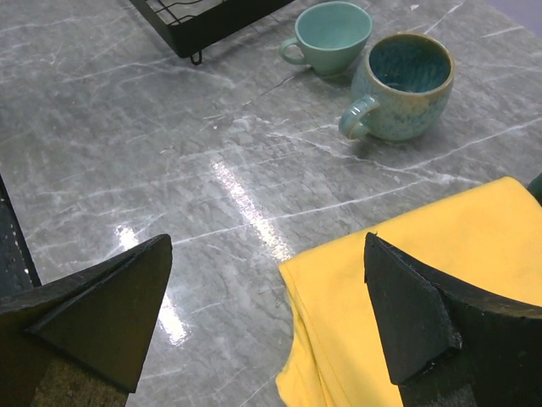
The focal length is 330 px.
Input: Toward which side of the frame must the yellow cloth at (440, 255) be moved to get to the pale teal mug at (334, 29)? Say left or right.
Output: left
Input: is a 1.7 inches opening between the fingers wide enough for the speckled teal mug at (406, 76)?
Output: No
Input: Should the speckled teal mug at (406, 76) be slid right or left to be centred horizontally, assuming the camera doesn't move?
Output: left
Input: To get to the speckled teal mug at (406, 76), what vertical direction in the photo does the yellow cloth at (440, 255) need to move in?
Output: up
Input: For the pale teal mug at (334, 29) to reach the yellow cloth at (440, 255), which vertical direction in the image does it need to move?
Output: down
